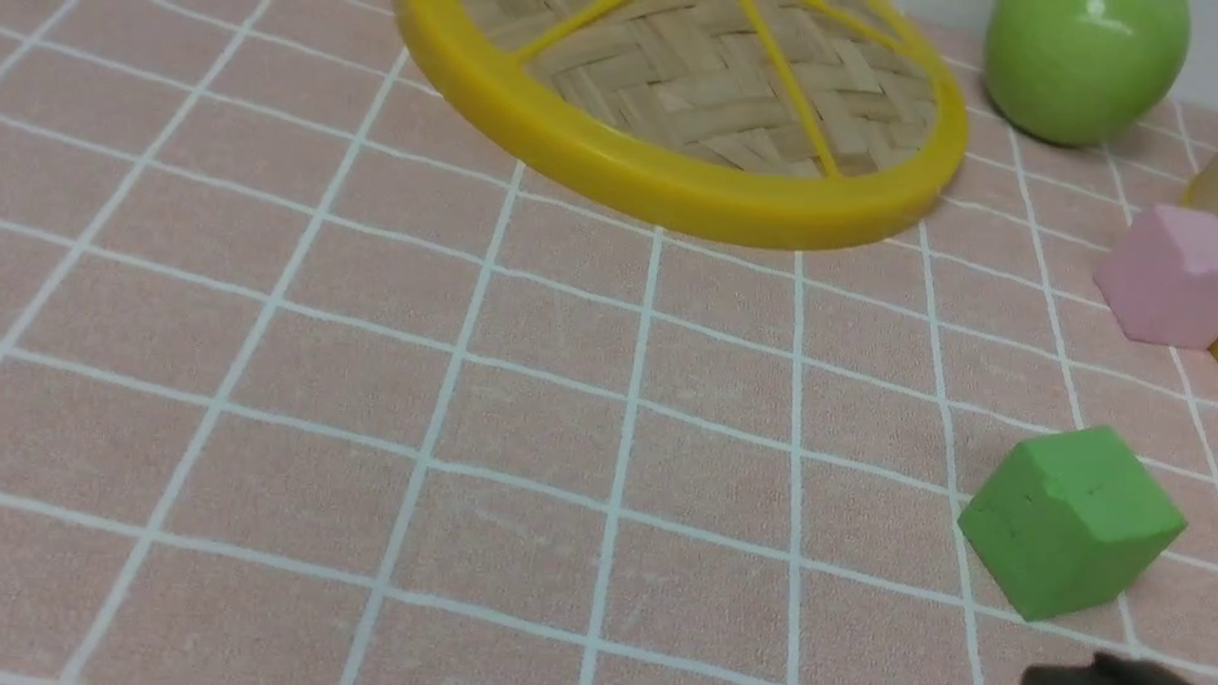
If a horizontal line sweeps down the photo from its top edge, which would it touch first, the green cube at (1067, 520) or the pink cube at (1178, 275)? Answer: the pink cube
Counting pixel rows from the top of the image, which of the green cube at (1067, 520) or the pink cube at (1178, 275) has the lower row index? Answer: the pink cube
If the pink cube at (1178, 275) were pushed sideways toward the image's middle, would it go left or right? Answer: left
